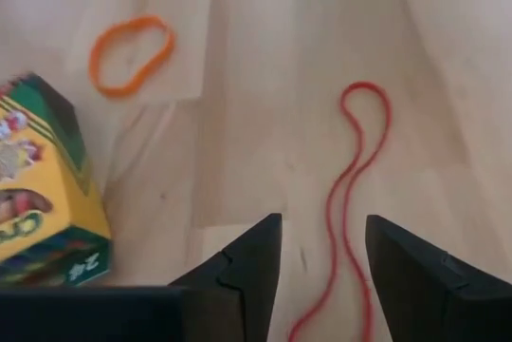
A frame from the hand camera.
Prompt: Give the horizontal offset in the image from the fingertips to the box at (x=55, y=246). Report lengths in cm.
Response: 10.9 centimeters to the left

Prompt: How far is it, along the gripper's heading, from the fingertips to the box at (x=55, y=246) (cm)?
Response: 0.8 centimeters

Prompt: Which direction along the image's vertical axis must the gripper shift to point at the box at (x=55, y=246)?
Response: Down

